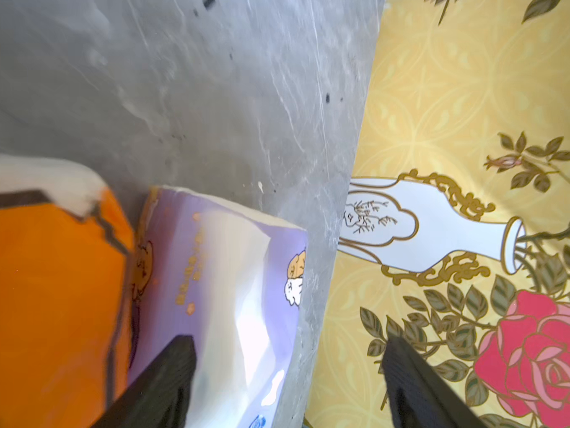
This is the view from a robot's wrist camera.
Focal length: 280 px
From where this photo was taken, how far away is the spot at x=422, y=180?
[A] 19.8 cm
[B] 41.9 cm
[B] 41.9 cm
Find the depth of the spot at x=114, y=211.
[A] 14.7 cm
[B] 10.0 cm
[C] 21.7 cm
[B] 10.0 cm
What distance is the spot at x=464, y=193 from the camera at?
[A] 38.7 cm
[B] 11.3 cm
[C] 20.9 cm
[A] 38.7 cm
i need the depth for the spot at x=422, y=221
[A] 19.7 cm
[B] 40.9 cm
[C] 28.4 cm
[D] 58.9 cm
[B] 40.9 cm
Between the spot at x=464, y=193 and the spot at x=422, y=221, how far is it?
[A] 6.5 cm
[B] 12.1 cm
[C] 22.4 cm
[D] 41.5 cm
[A] 6.5 cm
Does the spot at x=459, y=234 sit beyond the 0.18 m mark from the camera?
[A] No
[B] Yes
[B] Yes
